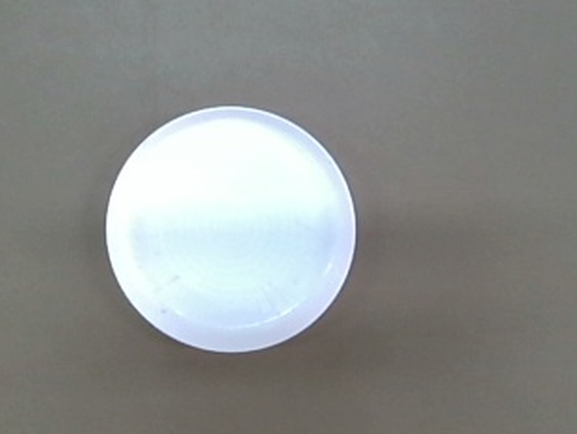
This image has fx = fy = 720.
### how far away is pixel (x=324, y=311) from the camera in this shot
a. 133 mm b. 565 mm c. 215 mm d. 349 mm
b. 565 mm

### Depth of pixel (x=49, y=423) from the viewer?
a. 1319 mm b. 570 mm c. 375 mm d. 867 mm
b. 570 mm

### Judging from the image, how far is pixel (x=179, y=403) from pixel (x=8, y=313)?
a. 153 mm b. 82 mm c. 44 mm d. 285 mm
a. 153 mm

